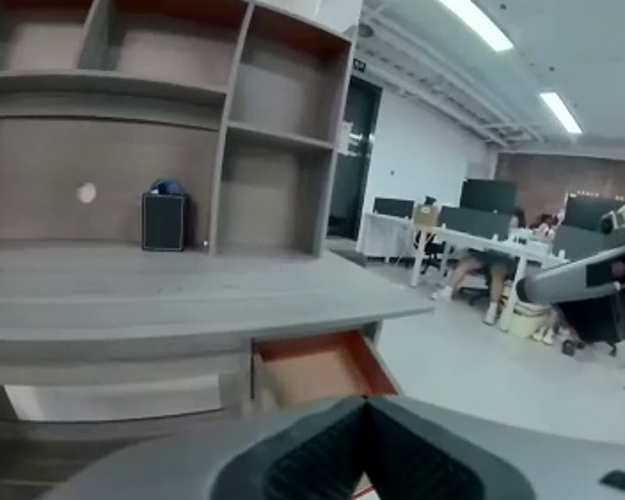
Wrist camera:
Which sits closer to the camera, the point at column 226, row 89 or the point at column 586, row 188, in this frame?
Answer:
point at column 226, row 89
Tell me the distance between the point at column 545, row 335 and the point at column 345, row 229. Give it in m.
Answer:
2.4
What is the depth value of the point at column 545, row 335 in m?
Answer:
1.4
What's the depth to the point at column 345, row 229 in m?
Answer:
3.3
